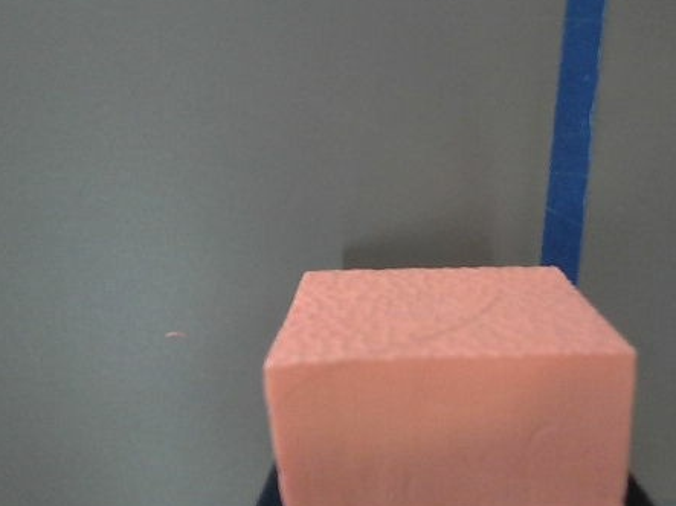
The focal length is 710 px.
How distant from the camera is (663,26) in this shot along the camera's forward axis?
0.168 meters

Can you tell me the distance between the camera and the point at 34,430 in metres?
0.204

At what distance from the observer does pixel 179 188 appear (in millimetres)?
189

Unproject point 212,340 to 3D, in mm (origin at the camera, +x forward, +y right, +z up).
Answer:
(194, -33, -23)

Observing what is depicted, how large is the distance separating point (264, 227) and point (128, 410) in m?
0.063

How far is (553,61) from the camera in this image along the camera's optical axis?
0.173 m

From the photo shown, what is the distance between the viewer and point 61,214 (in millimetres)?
194

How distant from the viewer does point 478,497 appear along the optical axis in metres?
0.123

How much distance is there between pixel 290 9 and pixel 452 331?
0.097m

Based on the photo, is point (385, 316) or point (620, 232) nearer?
point (385, 316)

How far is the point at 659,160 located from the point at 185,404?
14.0cm

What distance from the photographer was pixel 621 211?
0.578 ft

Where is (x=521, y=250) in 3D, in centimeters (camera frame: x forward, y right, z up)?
(18.1, 4.7, 0.1)

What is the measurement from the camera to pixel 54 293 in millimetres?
197

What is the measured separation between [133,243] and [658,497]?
0.155 meters

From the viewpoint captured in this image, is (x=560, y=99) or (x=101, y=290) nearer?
(x=560, y=99)

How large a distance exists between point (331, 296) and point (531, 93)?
74 millimetres

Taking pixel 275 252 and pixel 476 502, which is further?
pixel 275 252

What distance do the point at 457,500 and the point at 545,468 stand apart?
0.053 feet

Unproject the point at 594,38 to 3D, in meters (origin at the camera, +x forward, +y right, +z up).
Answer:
(0.171, 0.064, 0.054)

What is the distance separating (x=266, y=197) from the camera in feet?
0.612

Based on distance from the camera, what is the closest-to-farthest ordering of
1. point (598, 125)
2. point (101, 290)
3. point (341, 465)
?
point (341, 465) → point (598, 125) → point (101, 290)

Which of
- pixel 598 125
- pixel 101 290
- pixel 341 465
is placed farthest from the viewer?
pixel 101 290
